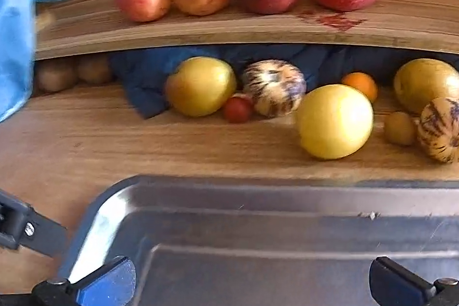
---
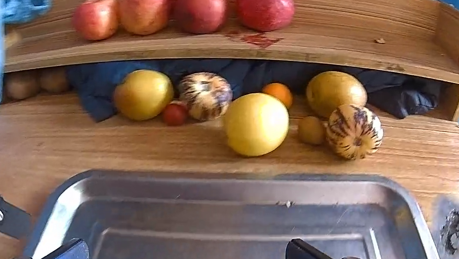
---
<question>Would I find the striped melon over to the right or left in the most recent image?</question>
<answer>Right</answer>
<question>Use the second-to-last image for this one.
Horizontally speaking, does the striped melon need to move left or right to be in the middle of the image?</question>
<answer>Left</answer>
